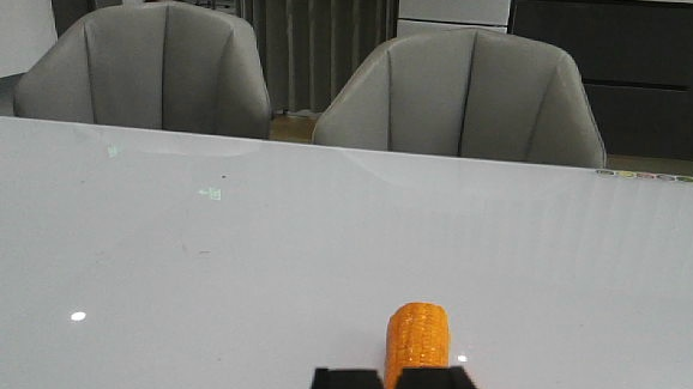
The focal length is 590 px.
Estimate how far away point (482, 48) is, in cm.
102.1
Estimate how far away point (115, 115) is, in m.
1.186
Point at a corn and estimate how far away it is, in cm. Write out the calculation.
Position in the image: (416, 332)
Endpoints: (386, 353), (447, 353)
Apparent size = 447 - 386 = 61 px
True size ~ 3.9 cm
Distance = focal length * true size / apparent size = 590 * 3.9 / 61 = 37.7 cm
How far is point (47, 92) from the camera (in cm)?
111.4
